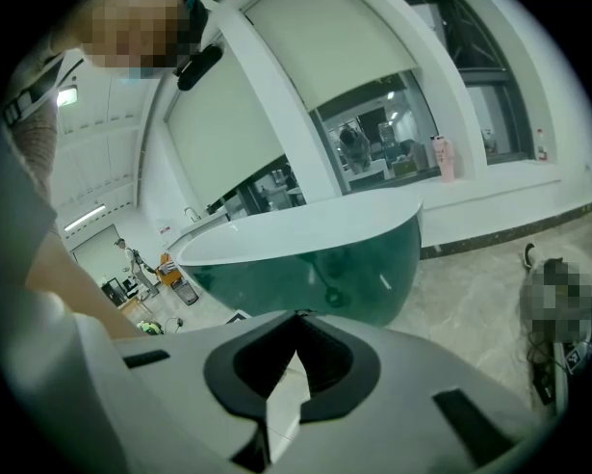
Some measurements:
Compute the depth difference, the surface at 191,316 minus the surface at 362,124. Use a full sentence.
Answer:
Relative to the camera, the surface at 191,316 is deeper than the surface at 362,124 by 480 millimeters.
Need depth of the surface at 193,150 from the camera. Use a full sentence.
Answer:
The z-distance from the camera to the surface at 193,150 is 1382 millimeters.
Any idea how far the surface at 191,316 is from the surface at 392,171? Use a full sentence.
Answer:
The estimated distance from the surface at 392,171 to the surface at 191,316 is 2417 millimeters.
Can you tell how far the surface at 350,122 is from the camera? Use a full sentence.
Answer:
From the viewpoint of this photo, the surface at 350,122 is 865 millimeters away.
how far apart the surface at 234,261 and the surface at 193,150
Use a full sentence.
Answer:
The distance from the surface at 234,261 to the surface at 193,150 is 1785 millimeters.
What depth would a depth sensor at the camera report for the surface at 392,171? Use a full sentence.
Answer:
The camera is separated from the surface at 392,171 by 931 millimeters.
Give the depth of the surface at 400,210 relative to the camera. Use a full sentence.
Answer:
The camera is separated from the surface at 400,210 by 499 millimeters.
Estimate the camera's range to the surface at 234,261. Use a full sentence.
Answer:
From the look of it, the surface at 234,261 is 451 millimeters from the camera.
